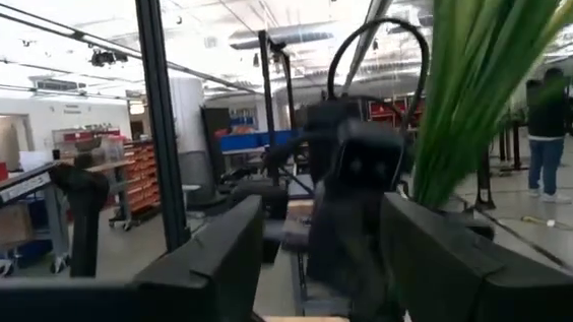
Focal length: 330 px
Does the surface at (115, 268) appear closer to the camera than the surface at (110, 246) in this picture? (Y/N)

Y.

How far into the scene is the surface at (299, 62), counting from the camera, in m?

Approx. 4.8 metres.

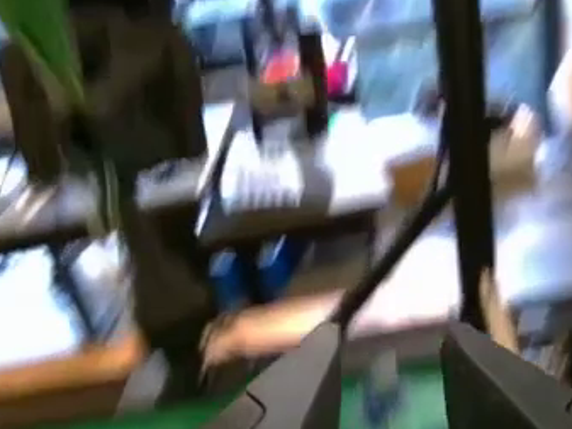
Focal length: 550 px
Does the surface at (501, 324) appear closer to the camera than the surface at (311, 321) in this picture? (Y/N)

Y.

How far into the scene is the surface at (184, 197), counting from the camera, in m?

Approx. 1.0 metres.

